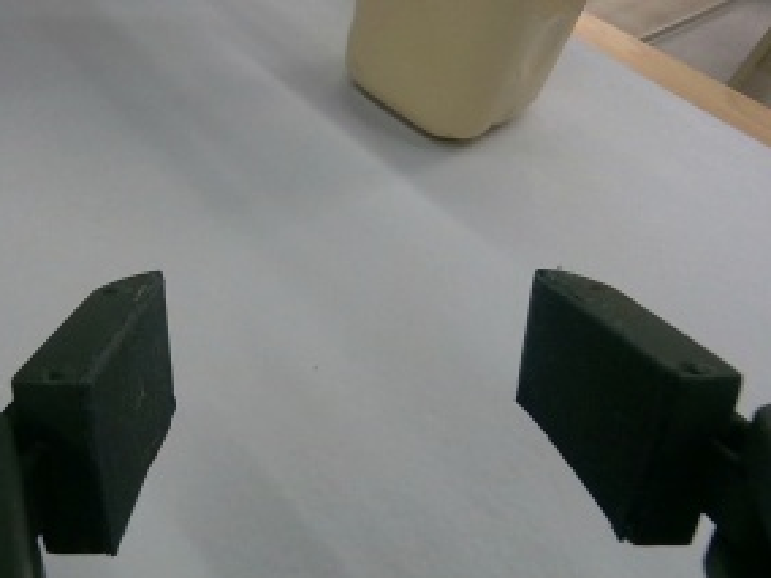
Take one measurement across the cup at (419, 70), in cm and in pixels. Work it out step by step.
Real size ≈ 9.6 cm
Opposite edges: (348, 70), (549, 70)
Apparent size = 549 - 348 = 201 px
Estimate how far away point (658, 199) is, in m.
0.283
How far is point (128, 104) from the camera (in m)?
0.268
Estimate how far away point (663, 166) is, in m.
0.302
